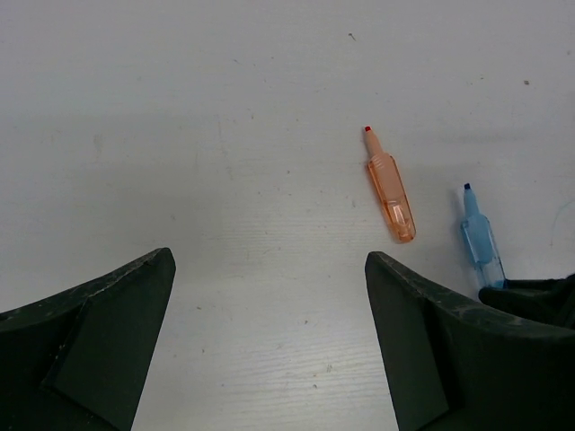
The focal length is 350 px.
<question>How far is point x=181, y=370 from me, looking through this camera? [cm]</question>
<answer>29.3 cm</answer>
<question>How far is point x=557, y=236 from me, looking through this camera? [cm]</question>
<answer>36.5 cm</answer>
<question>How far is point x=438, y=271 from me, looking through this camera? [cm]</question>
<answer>34.0 cm</answer>
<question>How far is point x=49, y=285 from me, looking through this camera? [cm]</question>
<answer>28.8 cm</answer>
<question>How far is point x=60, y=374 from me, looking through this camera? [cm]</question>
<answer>7.6 cm</answer>
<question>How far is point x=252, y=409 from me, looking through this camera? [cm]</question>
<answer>29.6 cm</answer>
